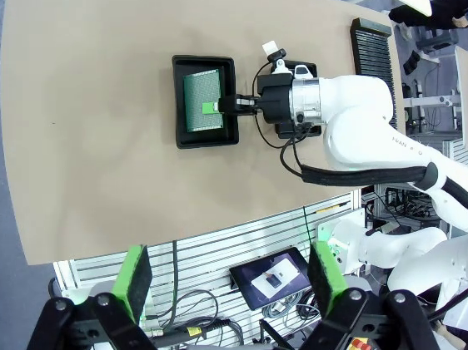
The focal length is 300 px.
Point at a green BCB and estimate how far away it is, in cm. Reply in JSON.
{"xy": [200, 100], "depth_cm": 63.3}
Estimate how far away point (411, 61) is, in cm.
244.2
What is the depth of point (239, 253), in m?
0.855
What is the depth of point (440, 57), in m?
2.706
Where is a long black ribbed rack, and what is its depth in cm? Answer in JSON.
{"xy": [372, 50], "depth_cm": 84.5}
